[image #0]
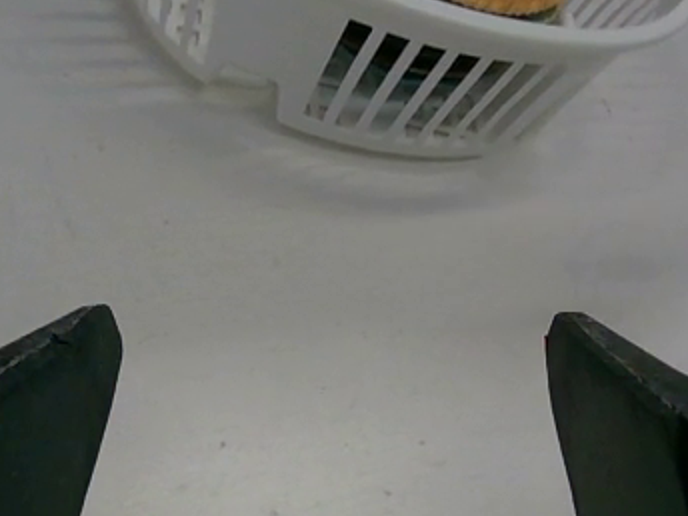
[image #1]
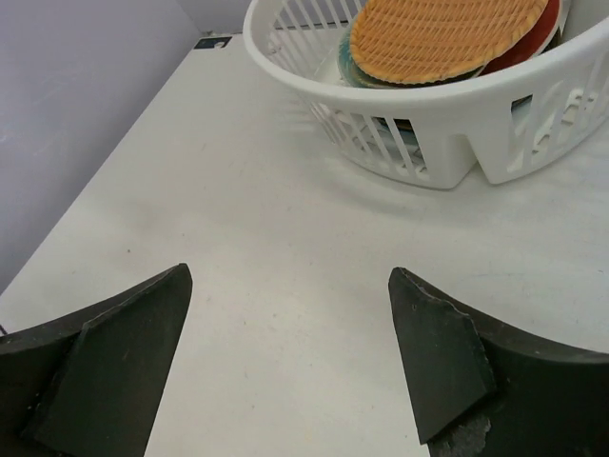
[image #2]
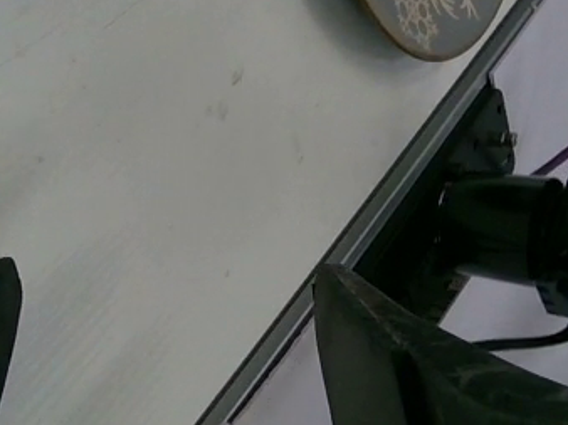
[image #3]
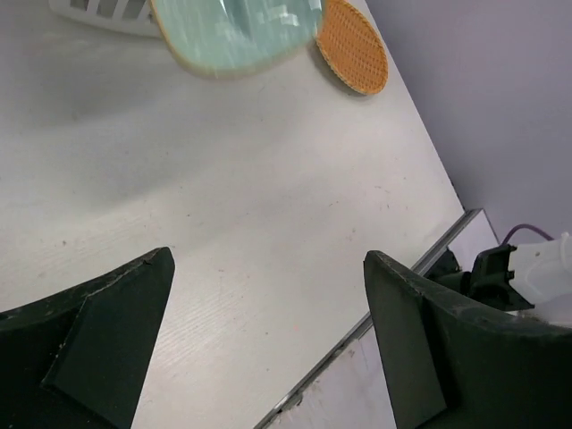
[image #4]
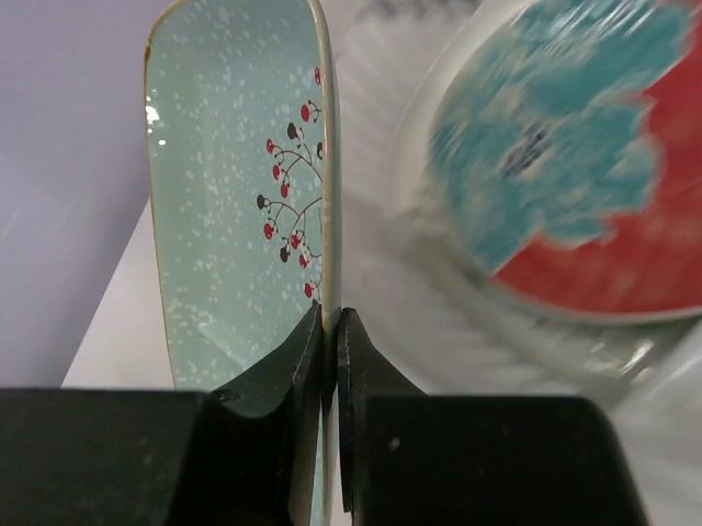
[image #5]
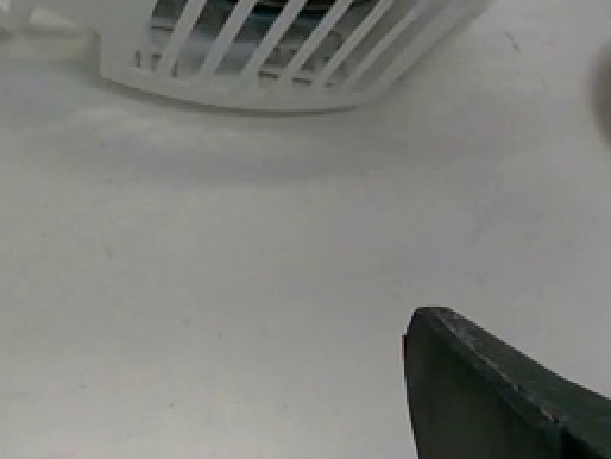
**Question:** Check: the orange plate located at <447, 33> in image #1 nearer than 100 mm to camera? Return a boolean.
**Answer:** false

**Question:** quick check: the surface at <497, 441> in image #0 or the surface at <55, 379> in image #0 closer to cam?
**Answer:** the surface at <55, 379> in image #0

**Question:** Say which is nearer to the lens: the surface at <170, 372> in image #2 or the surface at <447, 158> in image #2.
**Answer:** the surface at <170, 372> in image #2

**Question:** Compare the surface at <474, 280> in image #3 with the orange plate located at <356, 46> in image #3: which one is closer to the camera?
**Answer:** the surface at <474, 280> in image #3

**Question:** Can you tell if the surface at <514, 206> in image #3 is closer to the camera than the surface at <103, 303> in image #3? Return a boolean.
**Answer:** false

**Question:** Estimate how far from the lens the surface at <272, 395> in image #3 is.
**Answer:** 373 mm

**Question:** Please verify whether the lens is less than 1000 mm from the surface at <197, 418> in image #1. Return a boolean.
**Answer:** true

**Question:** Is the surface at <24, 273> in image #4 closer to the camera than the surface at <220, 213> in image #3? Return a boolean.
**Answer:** false

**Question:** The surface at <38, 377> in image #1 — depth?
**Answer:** 65 mm

